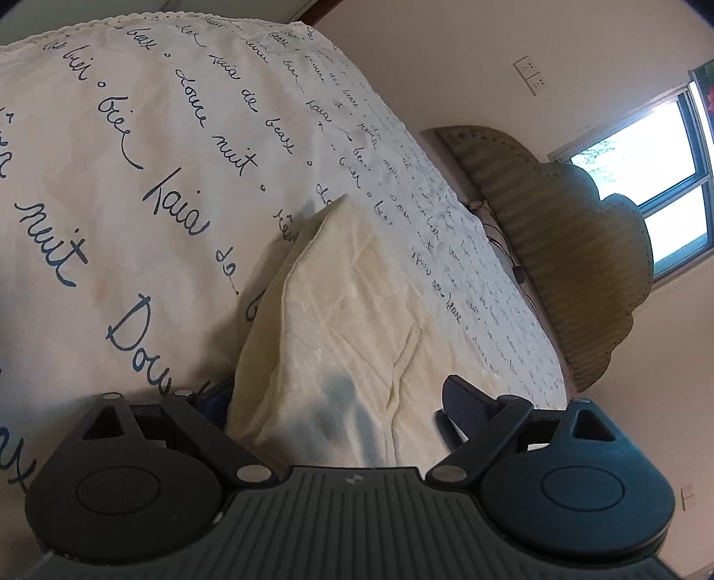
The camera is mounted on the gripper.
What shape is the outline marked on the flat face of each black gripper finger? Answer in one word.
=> Oval
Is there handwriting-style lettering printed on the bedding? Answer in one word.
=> Yes
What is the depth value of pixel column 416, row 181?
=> roughly 51.8 centimeters
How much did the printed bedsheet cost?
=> The photo can't show what the sheet cost.
